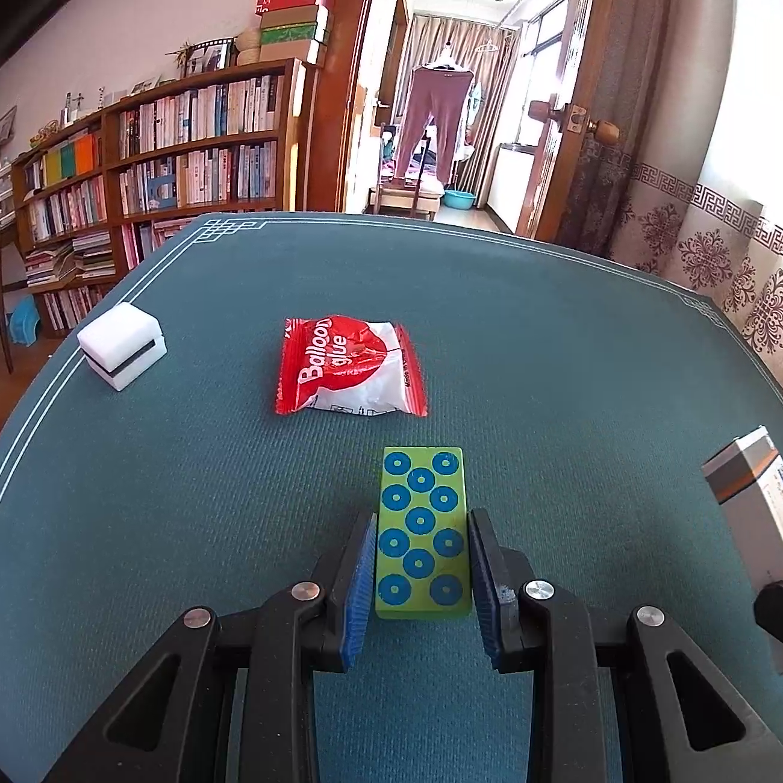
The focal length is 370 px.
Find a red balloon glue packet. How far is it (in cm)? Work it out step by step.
Position in the image: (348, 365)
Edge pixels: (280, 364), (418, 366)
Size in the image = √((418 - 280)² + (366 - 364)²) = 138 px
Actual size ≈ 6.9 cm
Distance = focal length · actual size / size in the image = 370 · 6.9 / 138 = 18.5 cm
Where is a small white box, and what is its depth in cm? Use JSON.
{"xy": [732, 474], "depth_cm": 10.2}
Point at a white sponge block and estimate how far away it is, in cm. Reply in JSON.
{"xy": [123, 344], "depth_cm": 15.7}
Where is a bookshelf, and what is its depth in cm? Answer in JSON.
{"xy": [250, 167], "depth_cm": 93.3}
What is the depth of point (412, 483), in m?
0.13
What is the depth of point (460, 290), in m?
0.29
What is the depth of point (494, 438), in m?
0.19
